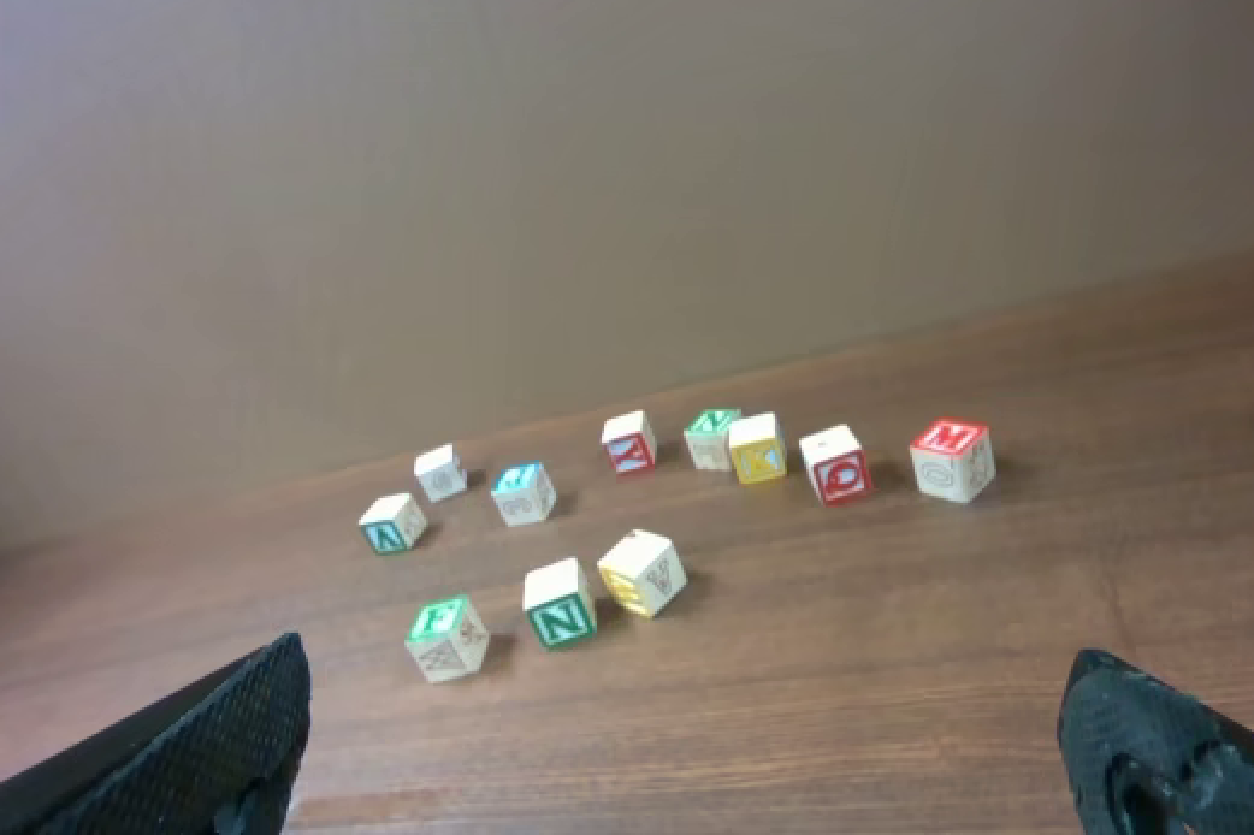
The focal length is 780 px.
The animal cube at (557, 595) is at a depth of 39.9 cm.
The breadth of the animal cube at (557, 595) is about 3.3 cm.
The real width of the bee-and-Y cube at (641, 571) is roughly 4.1 cm.
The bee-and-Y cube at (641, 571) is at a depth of 39.7 cm.
